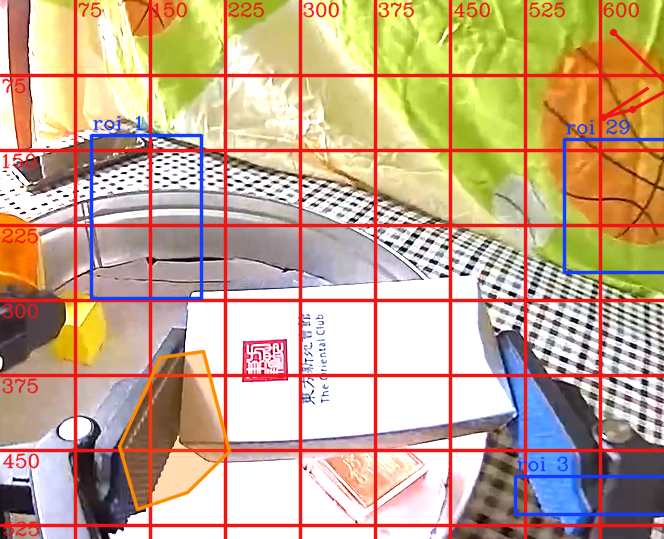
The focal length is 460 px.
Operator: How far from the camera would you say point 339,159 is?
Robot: I'd estimate 44.3 centimetres.
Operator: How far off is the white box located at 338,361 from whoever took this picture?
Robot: It's 10.5 centimetres away.
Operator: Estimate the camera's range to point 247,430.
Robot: Looks like 9.7 centimetres.
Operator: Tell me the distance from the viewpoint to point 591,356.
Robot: Depth: 29.6 centimetres.
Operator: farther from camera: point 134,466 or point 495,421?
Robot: Probably point 495,421.
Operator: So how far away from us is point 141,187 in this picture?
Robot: Roughly 41.8 centimetres.
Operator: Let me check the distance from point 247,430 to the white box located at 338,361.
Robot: Approximately 2.6 centimetres.
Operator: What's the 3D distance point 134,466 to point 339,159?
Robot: Straight line: 39.8 centimetres.
